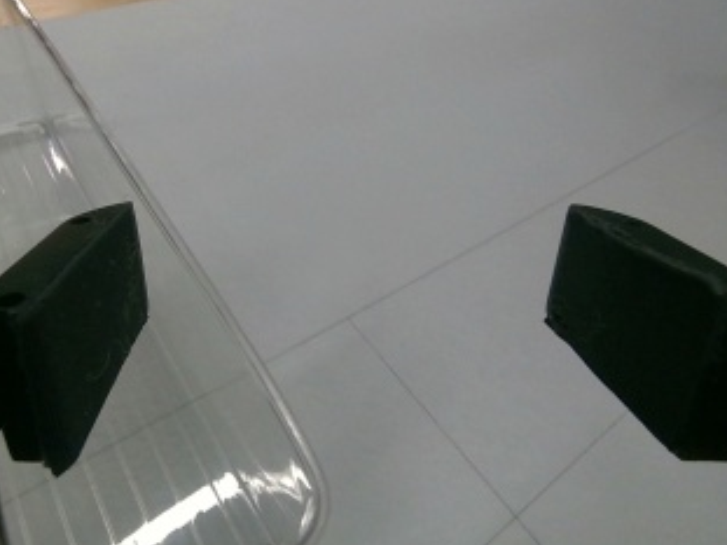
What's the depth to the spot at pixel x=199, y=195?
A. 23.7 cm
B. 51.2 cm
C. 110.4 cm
A.
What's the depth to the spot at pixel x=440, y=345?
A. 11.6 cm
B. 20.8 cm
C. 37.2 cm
B.
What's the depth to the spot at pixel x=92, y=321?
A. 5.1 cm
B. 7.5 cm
B.
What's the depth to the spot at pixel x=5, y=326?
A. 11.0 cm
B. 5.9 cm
B.
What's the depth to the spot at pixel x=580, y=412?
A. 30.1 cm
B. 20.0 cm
B.
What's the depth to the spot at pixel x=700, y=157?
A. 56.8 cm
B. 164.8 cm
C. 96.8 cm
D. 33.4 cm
D.
